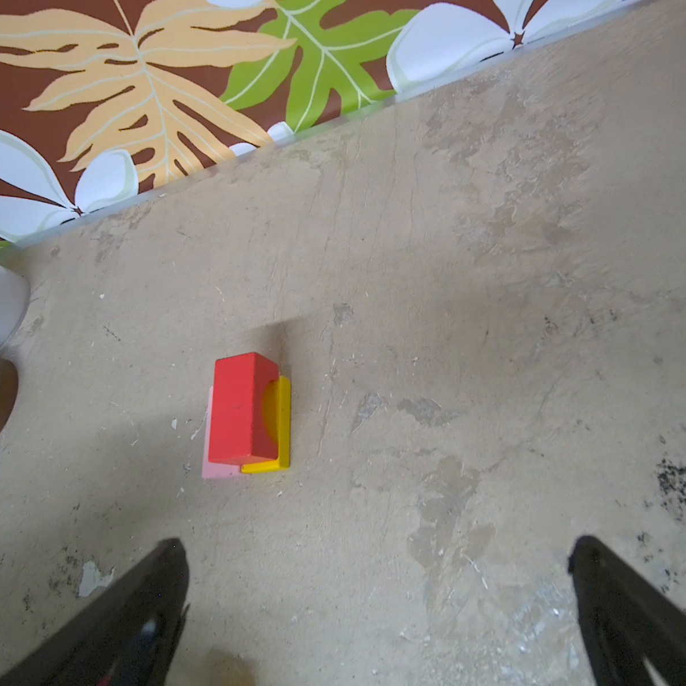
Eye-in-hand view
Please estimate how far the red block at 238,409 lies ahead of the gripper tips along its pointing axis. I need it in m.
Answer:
It's 0.130 m.
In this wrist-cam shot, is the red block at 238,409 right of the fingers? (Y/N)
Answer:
N.
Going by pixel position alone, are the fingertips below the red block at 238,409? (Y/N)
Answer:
Y.
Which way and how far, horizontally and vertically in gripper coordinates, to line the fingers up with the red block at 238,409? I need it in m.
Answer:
It's 0.081 m left and 0.052 m down.
